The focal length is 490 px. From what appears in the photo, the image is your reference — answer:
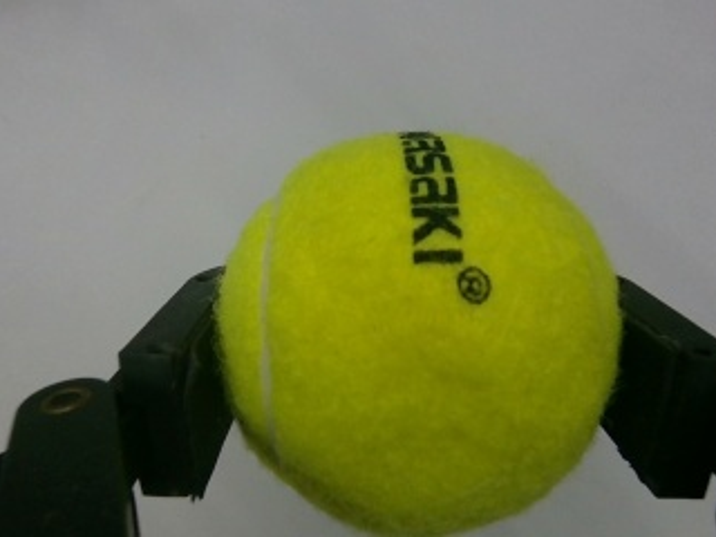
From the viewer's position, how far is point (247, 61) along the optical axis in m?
0.224

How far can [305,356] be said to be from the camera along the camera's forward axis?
6.3cm

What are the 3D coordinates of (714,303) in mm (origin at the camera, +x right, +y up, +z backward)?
(144, -14, -192)

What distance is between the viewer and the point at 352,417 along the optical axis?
0.062 meters

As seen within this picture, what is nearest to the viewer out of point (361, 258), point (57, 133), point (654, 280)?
point (361, 258)

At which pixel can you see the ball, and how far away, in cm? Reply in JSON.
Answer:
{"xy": [424, 336], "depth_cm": 6.0}

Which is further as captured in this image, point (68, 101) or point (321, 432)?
point (68, 101)

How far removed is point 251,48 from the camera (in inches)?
8.88

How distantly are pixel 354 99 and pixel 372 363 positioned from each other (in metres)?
0.180

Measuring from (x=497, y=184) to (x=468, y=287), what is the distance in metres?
0.018

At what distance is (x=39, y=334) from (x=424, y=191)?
192 millimetres

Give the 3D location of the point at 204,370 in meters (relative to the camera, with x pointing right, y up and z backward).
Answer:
(-0.024, -0.016, -0.077)

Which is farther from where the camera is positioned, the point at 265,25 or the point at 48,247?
the point at 265,25

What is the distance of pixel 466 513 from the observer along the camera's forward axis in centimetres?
6.5

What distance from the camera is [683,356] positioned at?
68 millimetres

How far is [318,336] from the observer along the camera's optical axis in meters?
0.062

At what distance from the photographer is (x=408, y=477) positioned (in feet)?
0.206

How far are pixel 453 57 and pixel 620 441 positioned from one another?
0.620 ft
